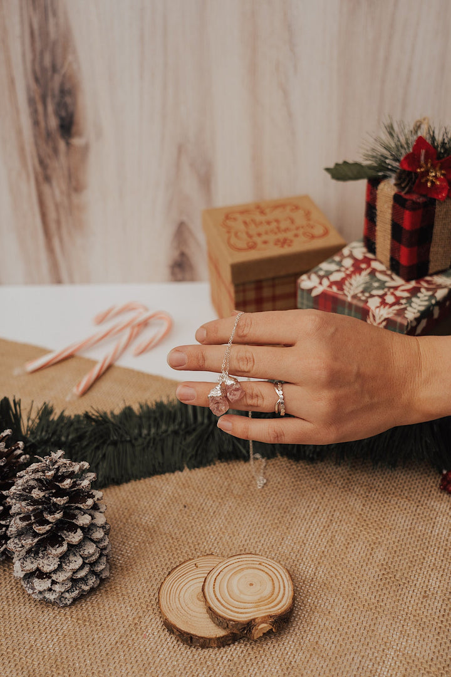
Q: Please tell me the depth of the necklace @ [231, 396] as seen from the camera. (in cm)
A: ~56.4 centimetres
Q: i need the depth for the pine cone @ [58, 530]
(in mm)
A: ~538 millimetres
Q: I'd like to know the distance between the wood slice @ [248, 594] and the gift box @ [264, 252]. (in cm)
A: ~32.5 centimetres
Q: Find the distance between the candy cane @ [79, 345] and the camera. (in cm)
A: ~79.8 centimetres
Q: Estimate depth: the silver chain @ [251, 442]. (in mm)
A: ~628 millimetres
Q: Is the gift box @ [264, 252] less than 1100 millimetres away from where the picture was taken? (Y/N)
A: Y
